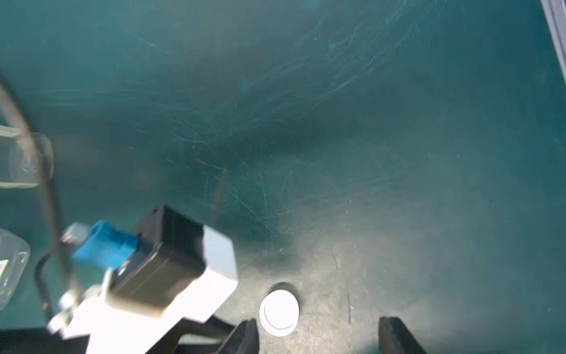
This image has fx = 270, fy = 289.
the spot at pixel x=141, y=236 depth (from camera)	13 centimeters
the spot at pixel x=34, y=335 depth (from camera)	14 centimeters
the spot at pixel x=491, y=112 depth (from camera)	26 centimeters
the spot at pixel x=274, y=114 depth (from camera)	31 centimeters
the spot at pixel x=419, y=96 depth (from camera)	28 centimeters
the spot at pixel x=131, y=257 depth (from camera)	13 centimeters
